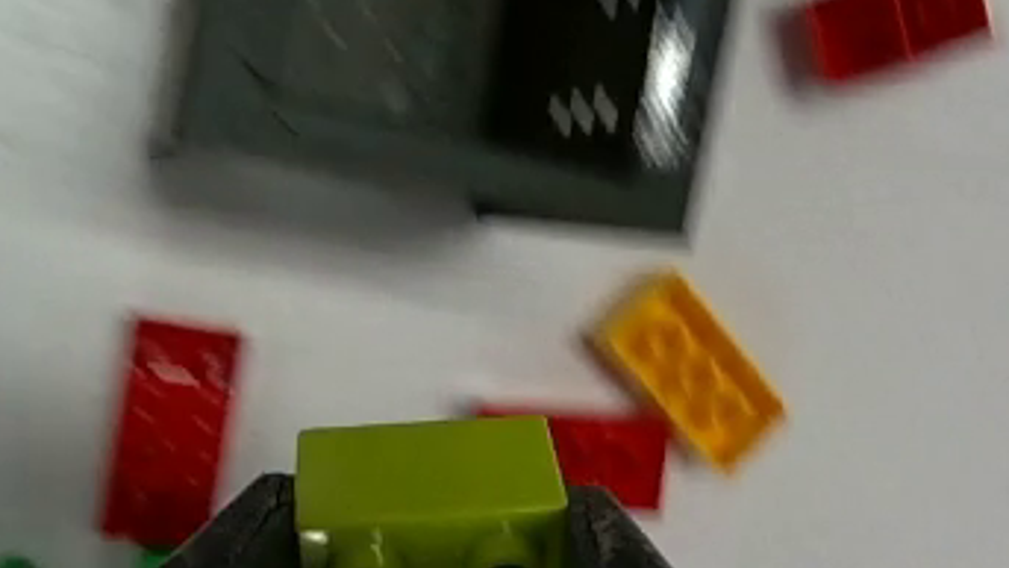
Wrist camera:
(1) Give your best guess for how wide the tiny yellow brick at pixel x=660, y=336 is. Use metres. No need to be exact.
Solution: 0.03 metres
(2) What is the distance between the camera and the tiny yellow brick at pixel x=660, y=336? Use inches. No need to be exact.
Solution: 14 inches
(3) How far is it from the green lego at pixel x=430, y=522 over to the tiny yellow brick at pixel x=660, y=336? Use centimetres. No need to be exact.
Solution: 25 centimetres
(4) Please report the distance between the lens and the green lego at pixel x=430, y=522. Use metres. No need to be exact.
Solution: 0.13 metres
